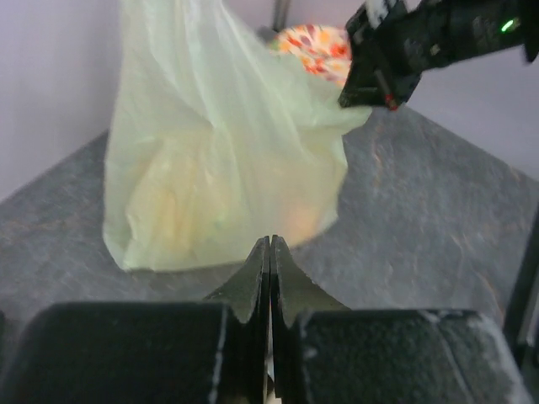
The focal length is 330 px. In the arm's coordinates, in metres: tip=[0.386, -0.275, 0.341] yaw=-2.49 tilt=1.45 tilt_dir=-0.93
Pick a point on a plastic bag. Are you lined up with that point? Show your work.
Plastic bag: pixel (225, 153)
Where the gripper would land if it went straight down: (248, 353)
Gap right in the image: about -0.038 m
Gap up in the image: about 0.176 m
Image right, in the arm's axes = (cos(yaw), sin(yaw)) = (cos(-2.49), sin(-2.49)) = (-0.795, -0.606)
Image up, in the arm's axes = (-sin(yaw), cos(yaw)) = (0.606, -0.795)
Move = gap right * image right + gap up * image up = -0.038 * (-0.795, -0.606) + 0.176 * (0.606, -0.795) = (0.137, -0.117) m
New position = tip + move = (0.386, -0.275) + (0.137, -0.117) = (0.523, -0.392) m
Length of the move = sqrt(0.137^2 + (-0.117)^2) = 0.180 m
Lined up (within 0.02 m)? 0.180 >= 0.02, so no
